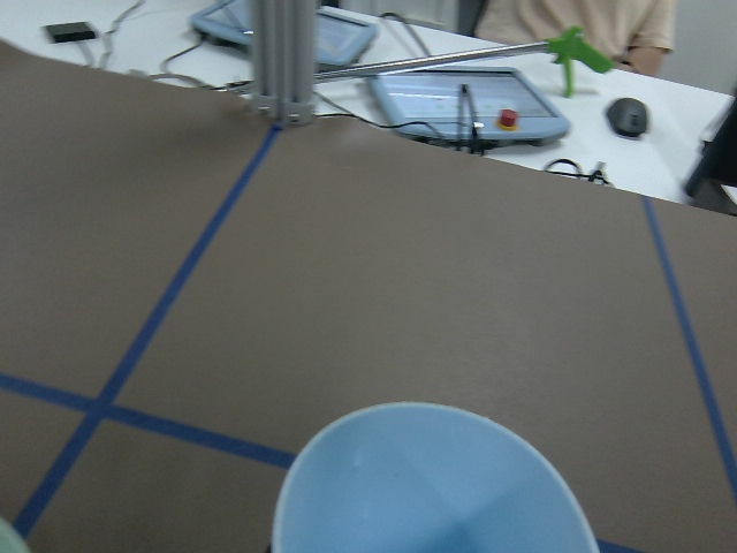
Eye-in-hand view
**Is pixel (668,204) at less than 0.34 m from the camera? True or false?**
False

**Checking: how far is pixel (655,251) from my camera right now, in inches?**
Around 20.8 in.

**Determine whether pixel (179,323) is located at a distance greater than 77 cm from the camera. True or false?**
False

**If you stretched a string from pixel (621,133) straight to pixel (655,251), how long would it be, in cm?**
About 39.9 cm, straight-line.

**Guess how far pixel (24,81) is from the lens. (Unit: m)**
About 0.602 m.

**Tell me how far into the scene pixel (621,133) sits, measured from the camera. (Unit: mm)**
The camera is 849 mm from pixel (621,133).

